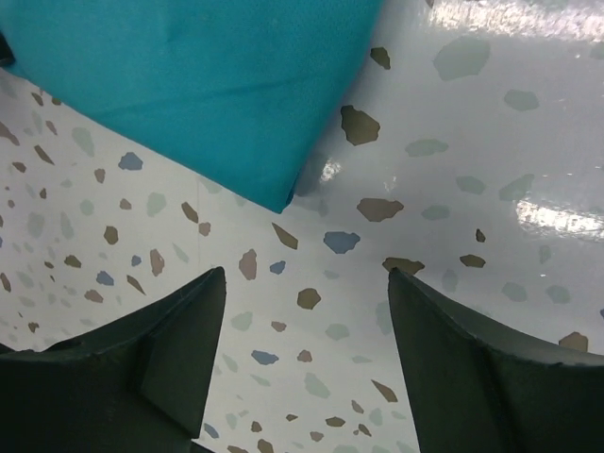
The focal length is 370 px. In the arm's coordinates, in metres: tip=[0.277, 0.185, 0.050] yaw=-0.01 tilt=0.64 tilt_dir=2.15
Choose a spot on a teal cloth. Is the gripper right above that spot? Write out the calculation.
Teal cloth: at (229, 87)
Going straight down, the gripper lands at: (339, 241)
Error right in the image ≈ -0.040 m
Error up in the image ≈ 0.072 m
Image right, in the arm's axes = (cos(yaw), sin(yaw)) = (cos(-0.01), sin(-0.01)) = (1.000, -0.010)
Image up, in the arm's axes = (-sin(yaw), cos(yaw)) = (0.010, 1.000)
Move = error right × image right + error up × image up = -0.040 × (1.000, -0.010) + 0.072 × (0.010, 1.000) = (-0.039, 0.072) m
New position = tip + move = (0.277, 0.185) + (-0.039, 0.072) = (0.238, 0.257) m
Distance to move = √((-0.039)² + 0.072²) = 0.082 m
Lined up (within 0.02 m)? 0.082 ≥ 0.02, so no
